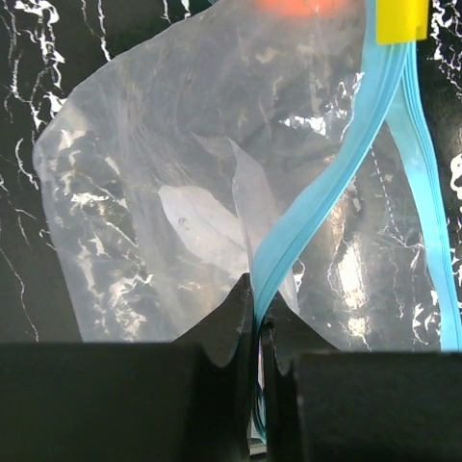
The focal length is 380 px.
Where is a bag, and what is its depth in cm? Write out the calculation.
Pixel: (228, 149)
Opposite edges: (39, 175), (437, 175)
Span in the image = 437 - 39 = 398 px
Actual span ≈ 31.7 cm
Distance = focal length · actual span / span in the image = 380 · 31.7 / 398 = 30.3 cm
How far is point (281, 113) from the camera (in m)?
0.28
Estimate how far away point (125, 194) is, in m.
0.30
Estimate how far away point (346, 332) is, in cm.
32.5
